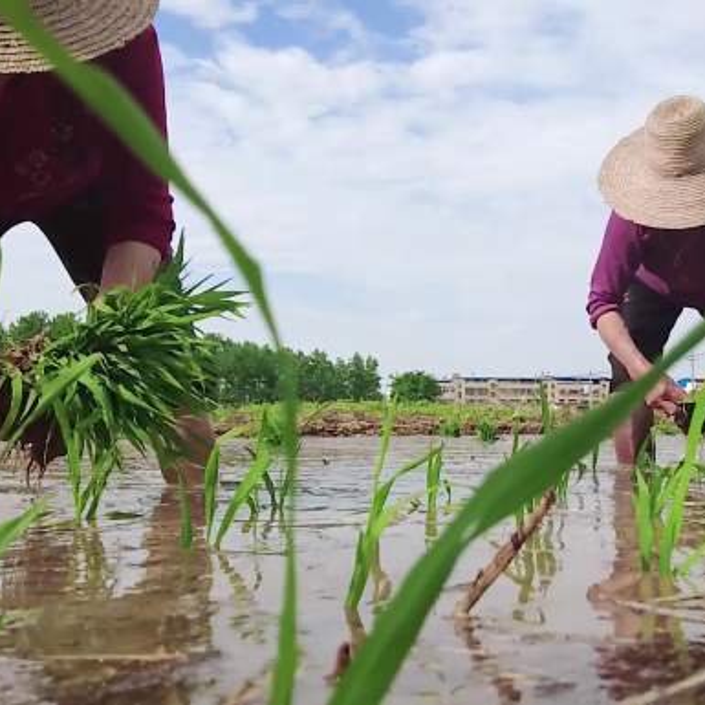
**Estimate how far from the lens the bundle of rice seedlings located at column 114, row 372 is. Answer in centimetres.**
232.0 cm

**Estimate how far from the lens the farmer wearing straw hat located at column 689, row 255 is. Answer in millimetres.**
3881 mm

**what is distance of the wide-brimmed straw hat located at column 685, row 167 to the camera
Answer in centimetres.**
361.7 cm

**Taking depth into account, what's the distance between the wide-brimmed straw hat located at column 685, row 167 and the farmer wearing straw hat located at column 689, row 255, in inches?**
13.2 in

